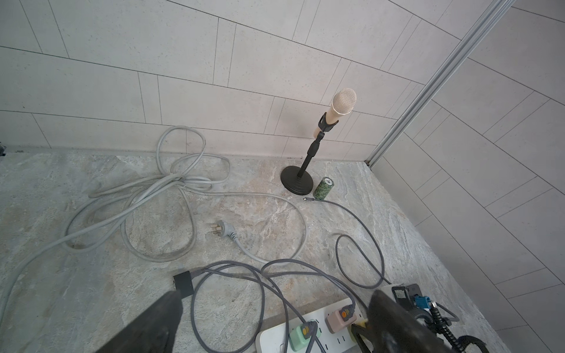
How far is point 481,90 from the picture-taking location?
1.949 feet

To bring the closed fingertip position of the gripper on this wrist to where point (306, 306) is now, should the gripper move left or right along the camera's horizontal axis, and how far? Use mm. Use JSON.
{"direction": "right", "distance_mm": 66}

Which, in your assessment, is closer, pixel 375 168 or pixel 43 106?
pixel 43 106

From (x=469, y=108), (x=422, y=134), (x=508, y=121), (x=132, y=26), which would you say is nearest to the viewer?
(x=132, y=26)

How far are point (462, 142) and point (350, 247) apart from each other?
50.0 centimetres

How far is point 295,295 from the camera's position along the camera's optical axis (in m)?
0.416

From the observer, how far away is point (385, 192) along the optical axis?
2.514 ft

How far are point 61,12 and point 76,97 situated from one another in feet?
0.507

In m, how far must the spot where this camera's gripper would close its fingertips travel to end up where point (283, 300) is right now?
0.347

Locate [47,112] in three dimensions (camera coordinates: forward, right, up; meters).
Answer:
(0.443, -0.511, 0.155)

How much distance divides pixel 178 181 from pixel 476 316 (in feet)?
2.778

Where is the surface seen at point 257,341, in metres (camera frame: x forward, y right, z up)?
(0.344, -0.030, -0.256)

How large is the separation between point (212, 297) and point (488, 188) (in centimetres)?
80.4

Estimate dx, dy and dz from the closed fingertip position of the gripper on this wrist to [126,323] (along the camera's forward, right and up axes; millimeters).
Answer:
(213, -233, -152)

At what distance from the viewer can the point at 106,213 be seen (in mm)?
397

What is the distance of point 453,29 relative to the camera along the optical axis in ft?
1.845

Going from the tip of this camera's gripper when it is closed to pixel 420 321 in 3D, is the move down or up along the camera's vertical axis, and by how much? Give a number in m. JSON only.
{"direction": "down", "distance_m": 0.141}

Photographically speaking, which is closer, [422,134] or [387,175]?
[422,134]

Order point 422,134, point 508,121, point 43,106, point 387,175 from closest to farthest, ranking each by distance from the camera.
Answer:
point 43,106
point 508,121
point 422,134
point 387,175

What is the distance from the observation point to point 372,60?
1.839 feet

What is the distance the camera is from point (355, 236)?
0.578 meters

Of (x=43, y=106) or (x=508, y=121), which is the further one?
(x=508, y=121)

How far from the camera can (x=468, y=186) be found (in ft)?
2.043

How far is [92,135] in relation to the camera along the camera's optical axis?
49.5 centimetres

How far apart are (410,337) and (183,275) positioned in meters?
0.382

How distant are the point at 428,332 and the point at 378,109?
0.773m

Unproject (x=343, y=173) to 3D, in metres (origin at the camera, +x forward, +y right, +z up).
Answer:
(0.756, 0.267, 0.040)
